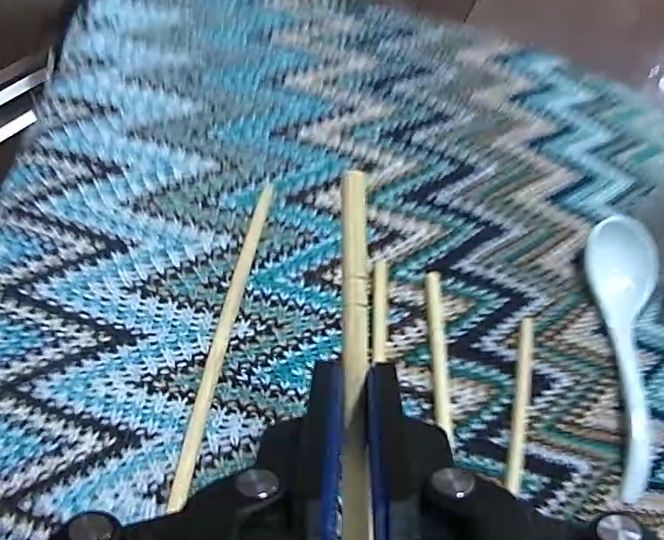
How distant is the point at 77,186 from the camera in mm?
209

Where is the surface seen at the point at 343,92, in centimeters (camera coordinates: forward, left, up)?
(28.2, -0.6, 9.6)

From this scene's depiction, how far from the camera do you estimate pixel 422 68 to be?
1.026 feet

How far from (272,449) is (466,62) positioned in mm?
307

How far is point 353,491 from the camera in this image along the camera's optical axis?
4.41 inches

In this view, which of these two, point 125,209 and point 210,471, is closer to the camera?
point 210,471

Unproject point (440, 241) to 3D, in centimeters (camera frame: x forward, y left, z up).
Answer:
(25.0, -5.1, 1.3)

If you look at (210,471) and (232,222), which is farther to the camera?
(232,222)

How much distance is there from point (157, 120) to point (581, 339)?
232mm

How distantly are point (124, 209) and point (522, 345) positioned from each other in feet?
0.600

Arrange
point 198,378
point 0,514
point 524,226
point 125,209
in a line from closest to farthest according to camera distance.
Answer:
point 0,514, point 198,378, point 125,209, point 524,226

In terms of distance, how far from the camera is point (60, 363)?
0.565 ft

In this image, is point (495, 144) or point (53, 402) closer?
point (53, 402)

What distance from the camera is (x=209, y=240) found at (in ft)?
0.708

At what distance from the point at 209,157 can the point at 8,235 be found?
97 millimetres

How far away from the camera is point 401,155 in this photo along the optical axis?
0.889 ft

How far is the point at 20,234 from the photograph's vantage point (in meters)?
0.192

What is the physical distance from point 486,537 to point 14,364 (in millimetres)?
166

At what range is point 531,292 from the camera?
252 mm

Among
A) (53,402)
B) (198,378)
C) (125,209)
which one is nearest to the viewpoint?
(53,402)

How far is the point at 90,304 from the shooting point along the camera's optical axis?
188 millimetres

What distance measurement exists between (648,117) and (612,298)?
0.226 m

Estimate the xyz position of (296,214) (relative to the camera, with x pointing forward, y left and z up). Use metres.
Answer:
(0.235, 0.016, 0.024)
